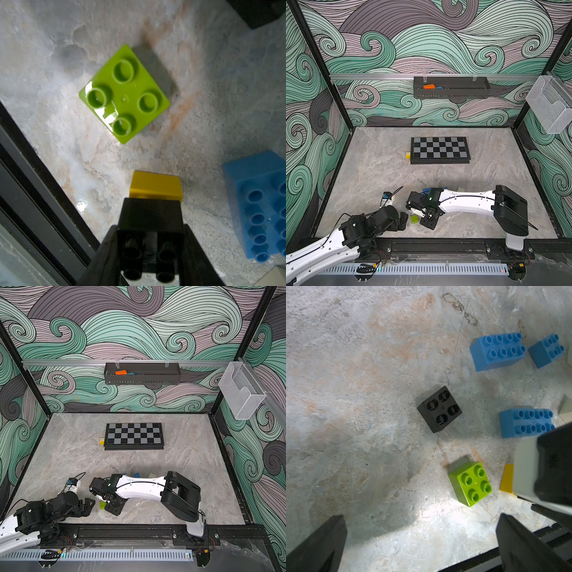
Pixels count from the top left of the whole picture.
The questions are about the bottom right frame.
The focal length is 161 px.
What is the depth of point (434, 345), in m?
0.19
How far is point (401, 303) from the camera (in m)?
0.18
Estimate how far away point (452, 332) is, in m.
0.20
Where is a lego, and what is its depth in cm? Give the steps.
Location: (525, 422)
Opposite edges: (500, 424), (551, 420)
Apparent size = sqrt((551 - 500)^2 + (424 - 420)^2) = 51 px
Real size ≈ 6.6 cm
Distance = focal length * real size / apparent size = 161 * 6.6 / 51 = 20.8 cm
